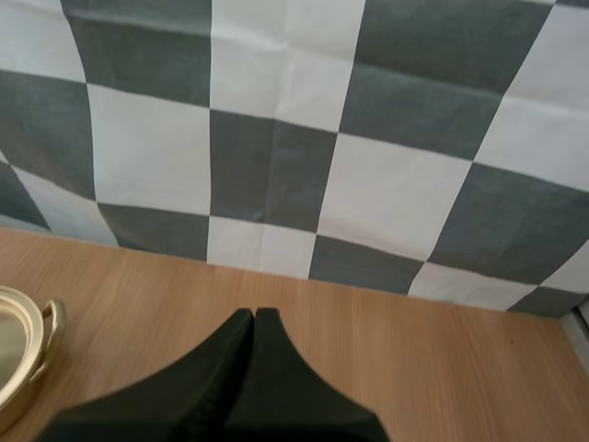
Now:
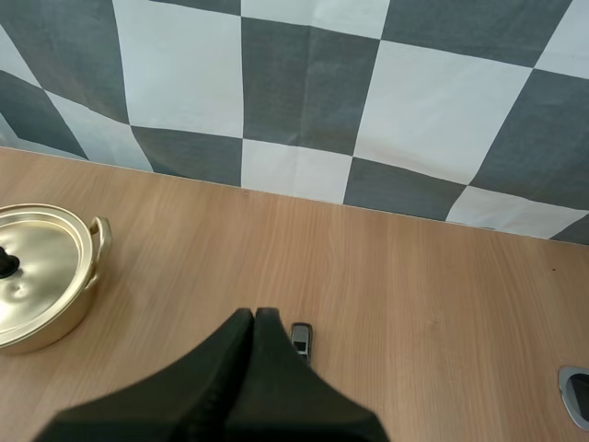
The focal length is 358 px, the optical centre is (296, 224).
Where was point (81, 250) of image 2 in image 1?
[30, 335]
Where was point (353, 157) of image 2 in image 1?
[317, 235]
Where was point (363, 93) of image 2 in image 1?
[323, 178]
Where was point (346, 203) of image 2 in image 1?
[311, 277]
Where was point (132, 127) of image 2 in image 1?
[99, 204]
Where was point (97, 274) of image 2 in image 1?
[45, 363]
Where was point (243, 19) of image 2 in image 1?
[212, 111]
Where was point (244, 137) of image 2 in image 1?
[211, 215]
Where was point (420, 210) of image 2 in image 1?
[382, 284]
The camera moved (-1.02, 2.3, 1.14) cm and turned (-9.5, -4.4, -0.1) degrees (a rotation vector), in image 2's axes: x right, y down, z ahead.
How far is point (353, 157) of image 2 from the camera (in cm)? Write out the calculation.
Match in image 1: (317, 235)
Lens distortion: small
Without the rotation = (317, 235) rotated by (9.5, 4.4, 0.1) degrees = (345, 175)
Parallax in y = 175 − 157 = 18 px
Pixels from centre = 175 − 224 = -49 px
Depth = (focal length × move down − pixels from centre × move ahead) / parallax = (358 × 2.3 − (-49) × 1.14) / 18 = (823.4 − (-55.86)) / 18 = 879.26 / 18 = 48.8 cm
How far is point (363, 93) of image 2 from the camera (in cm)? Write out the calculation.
Match in image 1: (323, 178)
Lens distortion: small
Without the rotation = (323, 178) rotated by (9.5, 4.4, 0.1) degrees = (353, 115)
Parallax in y = 115 − 93 = 22 px
Pixels from centre = 115 − 224 = -109 px
Depth = (focal length × move down − pixels from centre × move ahead) / parallax = (358 × 2.3 − (-109) × 1.14) / 22 = (823.4 − (-124.26)) / 22 = 947.66 / 22 = 43.1 cm
